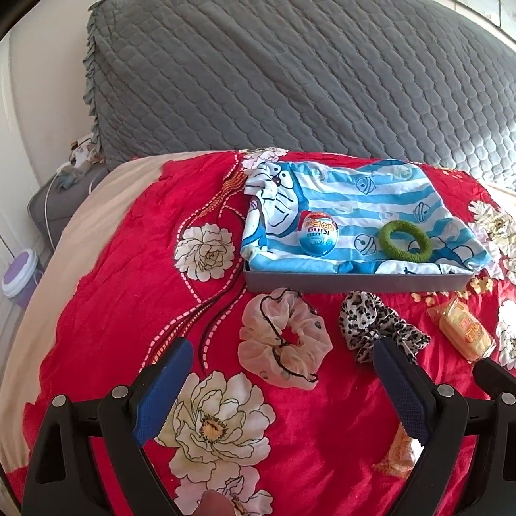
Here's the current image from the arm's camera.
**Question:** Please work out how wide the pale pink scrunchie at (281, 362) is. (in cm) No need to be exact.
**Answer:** About 8 cm across.

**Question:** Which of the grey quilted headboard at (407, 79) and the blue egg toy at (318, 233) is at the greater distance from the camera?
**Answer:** That's the grey quilted headboard.

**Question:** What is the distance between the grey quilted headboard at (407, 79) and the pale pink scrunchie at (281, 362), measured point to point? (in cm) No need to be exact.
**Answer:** approx 70 cm

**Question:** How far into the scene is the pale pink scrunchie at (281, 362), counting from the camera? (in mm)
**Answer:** Its depth is about 185 mm.

